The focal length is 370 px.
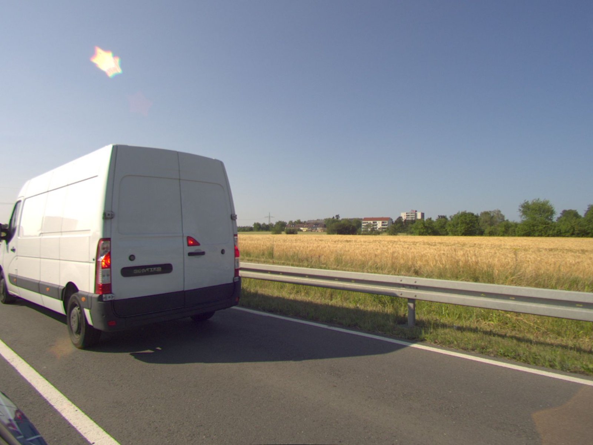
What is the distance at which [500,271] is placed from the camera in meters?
12.2

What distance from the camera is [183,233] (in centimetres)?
319

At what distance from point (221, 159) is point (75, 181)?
2.42 metres

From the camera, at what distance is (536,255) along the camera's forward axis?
1510 cm

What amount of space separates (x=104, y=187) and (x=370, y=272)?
3972 millimetres

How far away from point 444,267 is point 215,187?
1128 centimetres

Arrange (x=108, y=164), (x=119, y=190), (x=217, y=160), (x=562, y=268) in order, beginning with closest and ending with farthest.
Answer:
1. (x=217, y=160)
2. (x=119, y=190)
3. (x=108, y=164)
4. (x=562, y=268)

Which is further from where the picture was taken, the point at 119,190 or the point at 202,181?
the point at 119,190

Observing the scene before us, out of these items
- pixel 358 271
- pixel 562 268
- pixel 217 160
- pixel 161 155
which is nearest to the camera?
pixel 161 155

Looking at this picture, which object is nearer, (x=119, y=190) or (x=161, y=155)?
(x=161, y=155)

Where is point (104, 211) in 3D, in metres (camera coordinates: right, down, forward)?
(-2.09, -0.12, 4.01)

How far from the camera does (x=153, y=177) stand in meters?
3.41

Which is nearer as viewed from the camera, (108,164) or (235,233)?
(235,233)

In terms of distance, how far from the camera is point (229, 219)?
3585mm

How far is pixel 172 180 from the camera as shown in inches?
126

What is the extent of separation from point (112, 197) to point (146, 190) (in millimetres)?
774

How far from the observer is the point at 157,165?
10.8ft

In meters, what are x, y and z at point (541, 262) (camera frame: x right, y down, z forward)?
(8.74, 1.40, 13.19)

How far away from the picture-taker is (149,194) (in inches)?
128

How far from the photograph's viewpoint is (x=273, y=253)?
3.99m

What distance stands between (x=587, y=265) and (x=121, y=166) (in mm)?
14366

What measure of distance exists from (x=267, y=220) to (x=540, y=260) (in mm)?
13626

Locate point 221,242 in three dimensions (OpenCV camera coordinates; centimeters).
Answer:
(-71, 18, 347)
